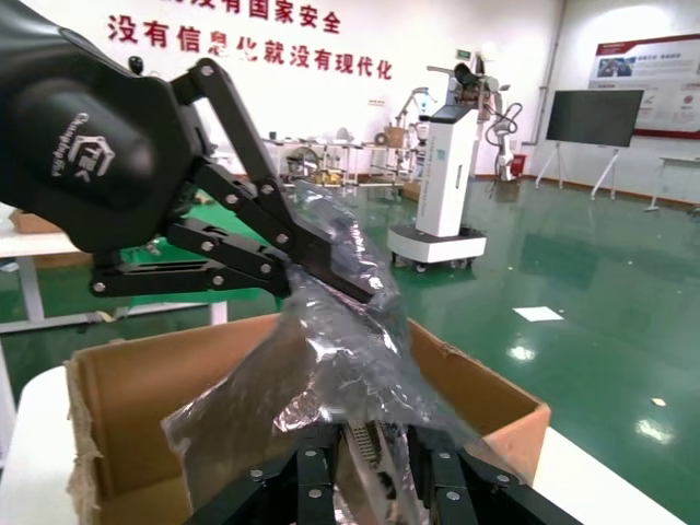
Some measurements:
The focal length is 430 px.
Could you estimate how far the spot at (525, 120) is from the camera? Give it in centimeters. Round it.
743 centimeters.
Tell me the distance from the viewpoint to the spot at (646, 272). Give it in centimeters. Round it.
368 centimeters.
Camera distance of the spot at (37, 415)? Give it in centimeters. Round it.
51 centimeters.
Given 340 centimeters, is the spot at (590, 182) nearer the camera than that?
No.
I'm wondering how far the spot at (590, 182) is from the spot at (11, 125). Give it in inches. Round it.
320 inches.
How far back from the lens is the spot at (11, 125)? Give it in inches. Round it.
6 inches.
